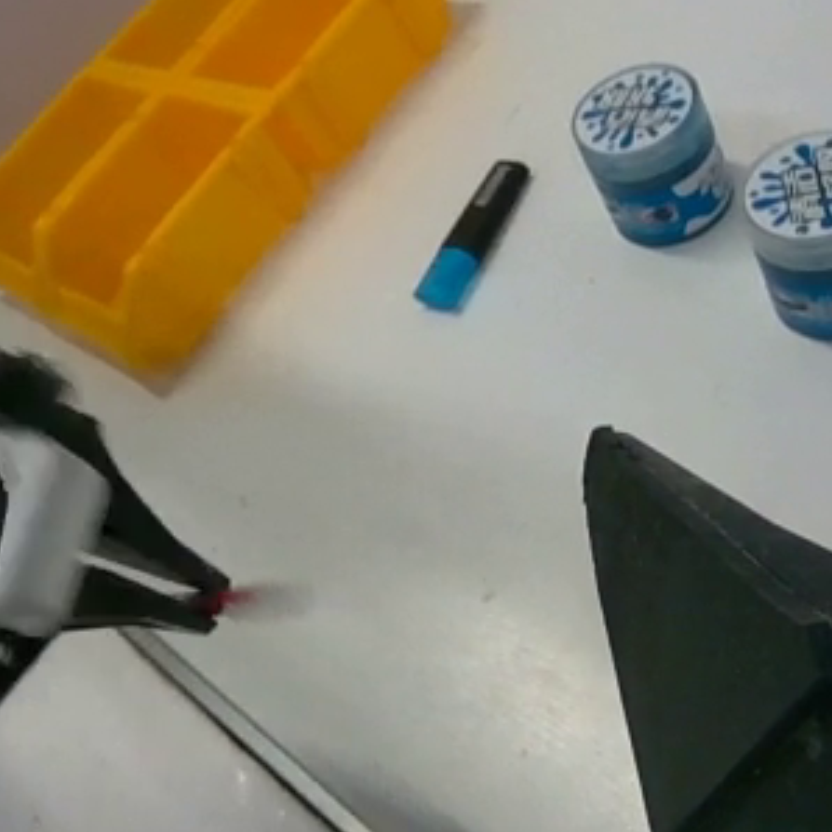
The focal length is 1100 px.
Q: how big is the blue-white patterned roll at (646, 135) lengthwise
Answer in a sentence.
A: The maximum extent of the blue-white patterned roll at (646, 135) is roughly 89 mm.
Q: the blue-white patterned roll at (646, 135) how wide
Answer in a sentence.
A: The estimated width of the blue-white patterned roll at (646, 135) is 60 mm.
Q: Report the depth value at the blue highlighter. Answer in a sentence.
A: The range from the camera to the blue highlighter is 611 mm.
